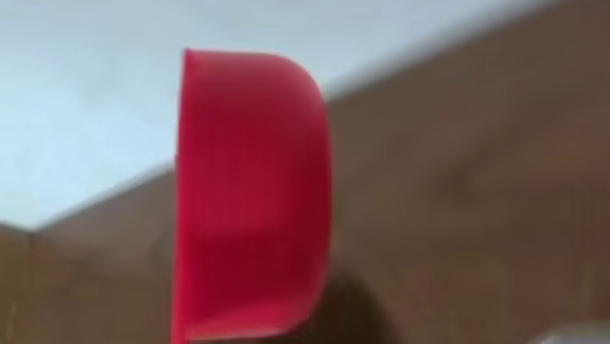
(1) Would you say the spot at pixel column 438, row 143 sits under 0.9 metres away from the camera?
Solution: Yes.
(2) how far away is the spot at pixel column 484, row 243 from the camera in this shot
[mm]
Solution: It's 413 millimetres away.
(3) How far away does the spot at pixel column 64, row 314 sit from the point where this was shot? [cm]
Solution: I'd say 90.1 centimetres.
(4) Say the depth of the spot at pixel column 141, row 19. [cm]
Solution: I'd say 46.7 centimetres.
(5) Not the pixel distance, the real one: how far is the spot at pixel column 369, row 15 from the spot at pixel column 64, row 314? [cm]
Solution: I get 66.2 centimetres.
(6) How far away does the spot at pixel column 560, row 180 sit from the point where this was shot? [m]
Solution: Maybe 0.389 metres.
